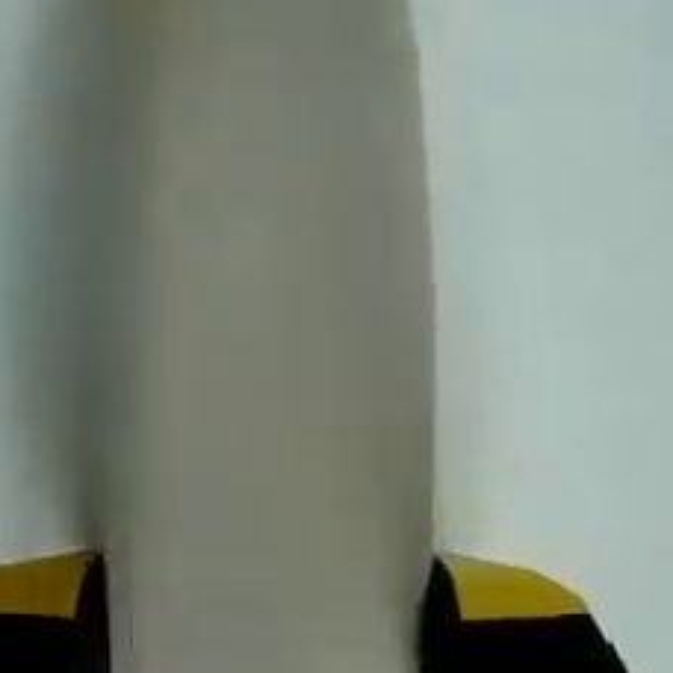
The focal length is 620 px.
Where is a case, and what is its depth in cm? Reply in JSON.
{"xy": [264, 225], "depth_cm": 9.7}
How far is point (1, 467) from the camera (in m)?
0.122
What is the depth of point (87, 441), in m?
0.123
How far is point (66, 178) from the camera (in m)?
0.133
